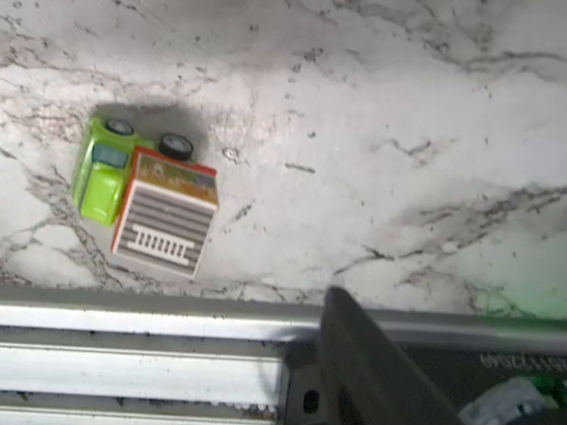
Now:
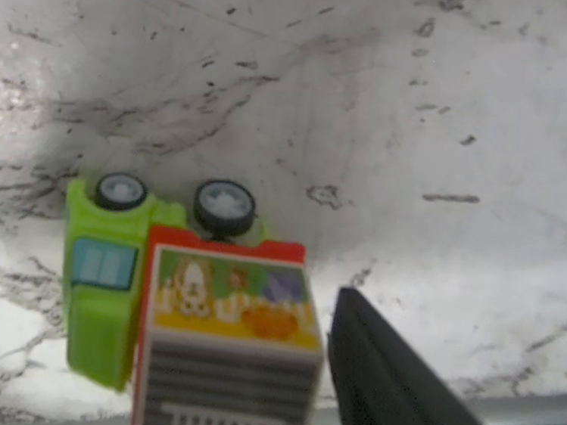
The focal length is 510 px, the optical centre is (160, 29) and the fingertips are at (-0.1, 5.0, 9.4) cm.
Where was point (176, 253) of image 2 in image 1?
[149, 158]
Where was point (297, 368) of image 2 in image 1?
[204, 212]
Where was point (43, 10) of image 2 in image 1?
[96, 17]
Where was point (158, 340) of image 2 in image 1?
[138, 187]
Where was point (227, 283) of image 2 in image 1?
[175, 174]
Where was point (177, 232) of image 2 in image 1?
[150, 151]
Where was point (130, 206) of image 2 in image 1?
[125, 134]
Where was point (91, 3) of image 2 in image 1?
[124, 19]
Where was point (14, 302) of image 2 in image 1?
[33, 195]
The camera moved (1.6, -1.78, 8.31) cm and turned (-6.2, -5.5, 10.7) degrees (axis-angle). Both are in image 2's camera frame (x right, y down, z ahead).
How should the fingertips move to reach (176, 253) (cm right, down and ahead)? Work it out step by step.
In image 1: (149, 158)
Lens distortion: small
With the camera's turn undone = (149, 158) rotated by (6.2, 5.5, -10.7) degrees = (216, 97)
Shift in y = 97 - 253 = -156 px
Pixels from centre = 97 - 29 = 68 px
Depth = (focal length · move down - pixels from centre · move ahead) / shift = (510 · (-1.78) - 68 · 8.31) / (-156) = (-907.8 - 565.08) / (-156) = -1472.88 / (-156) = 9.4 cm
Right of the camera ≈ 0.3 cm
Down from the camera ≈ 3.9 cm
Offset = (right, down, depth) - fingertips = (0.3, 3.9, 9.4) - (-0.1, 5.0, 9.4) = (0.4, -1.1, 0.0) cm
Between the fingers? maybe
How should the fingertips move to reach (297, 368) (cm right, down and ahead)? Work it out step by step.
In image 1: (204, 212)
Lens distortion: small
With the camera's turn undone = (204, 212) rotated by (6.2, 5.5, -10.7) degrees = (279, 139)
Shift in y = 139 - 368 = -229 px
Pixels from centre = 139 - 29 = 110 px
Depth = (focal length · move down - pixels from centre · move ahead) / shift = (510 · (-1.78) - 110 · 8.31) / (-229) = (-907.8 - 914.1) / (-229) = -1821.9 / (-229) = 8.0 cm
Right of the camera ≈ 2.1 cm
Down from the camera ≈ 5.0 cm
Offset = (right, down, depth) - fingertips = (2.1, 5.0, 8.0) - (-0.1, 5.0, 9.4) = (2.2, 0.0, -1.4) cm
Between the fingers? maybe
